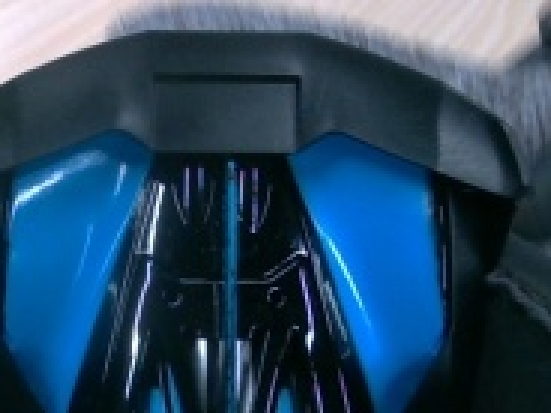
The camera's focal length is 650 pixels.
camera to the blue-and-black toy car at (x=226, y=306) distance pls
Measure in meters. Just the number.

0.076

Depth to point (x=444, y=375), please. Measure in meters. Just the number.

0.081

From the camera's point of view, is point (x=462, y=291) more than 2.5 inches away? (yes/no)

Yes

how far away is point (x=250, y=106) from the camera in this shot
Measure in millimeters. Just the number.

76

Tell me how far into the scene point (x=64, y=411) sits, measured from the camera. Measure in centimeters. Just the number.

7.3

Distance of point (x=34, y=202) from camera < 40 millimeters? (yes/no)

No

